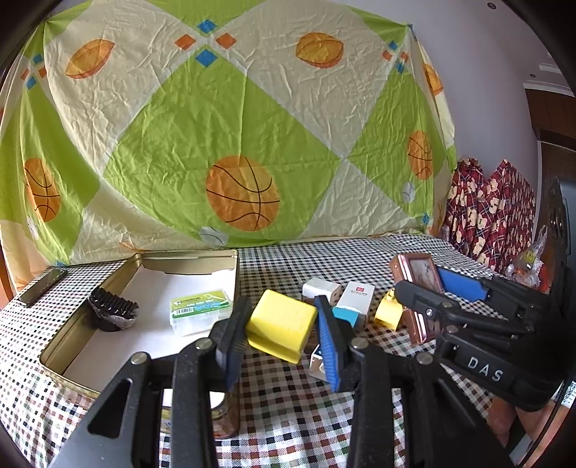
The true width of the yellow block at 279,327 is 2.8 centimeters.
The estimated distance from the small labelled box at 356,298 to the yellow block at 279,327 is 20.4 centimeters.
